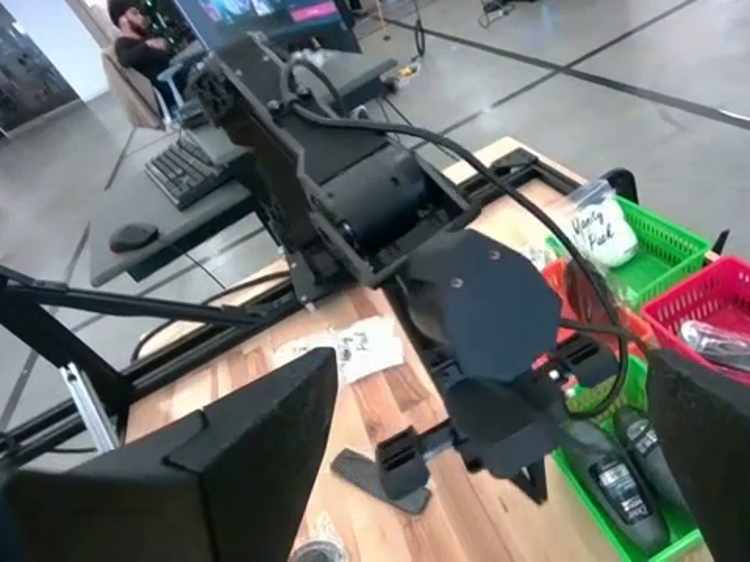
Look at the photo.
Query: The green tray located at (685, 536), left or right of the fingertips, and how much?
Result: That's 17.1 centimeters to the right.
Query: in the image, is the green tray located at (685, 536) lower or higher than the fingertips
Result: In the image, the green tray located at (685, 536) appears lower than the fingertips.
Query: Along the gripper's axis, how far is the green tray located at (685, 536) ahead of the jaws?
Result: Still 19.1 centimeters.
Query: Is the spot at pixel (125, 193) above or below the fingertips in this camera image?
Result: In the camera image, the spot at pixel (125, 193) is above the fingertips.
